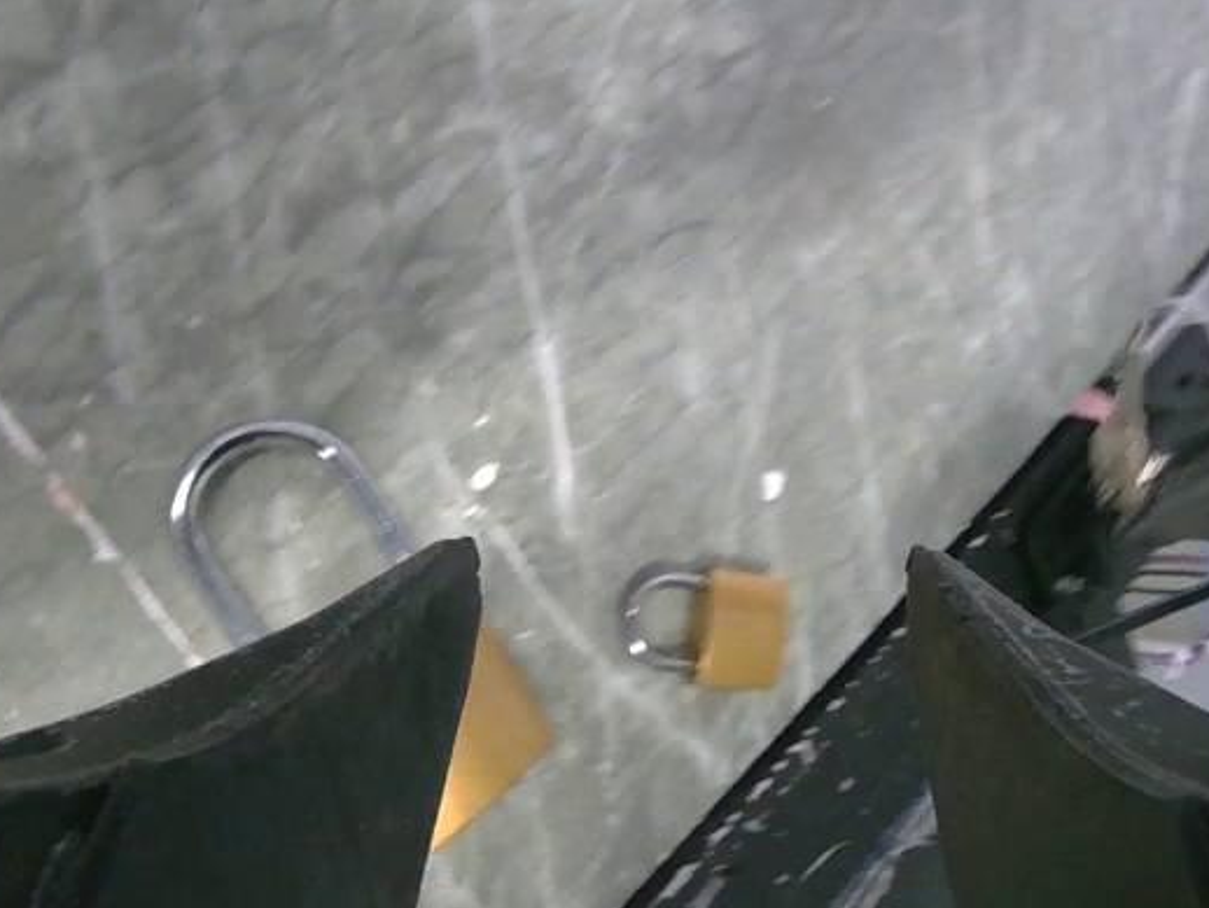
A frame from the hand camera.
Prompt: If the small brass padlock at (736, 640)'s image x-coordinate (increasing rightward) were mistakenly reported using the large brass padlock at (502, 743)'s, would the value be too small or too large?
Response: too small

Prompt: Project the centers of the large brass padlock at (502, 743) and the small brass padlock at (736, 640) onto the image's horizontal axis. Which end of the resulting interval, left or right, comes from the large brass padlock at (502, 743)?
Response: left

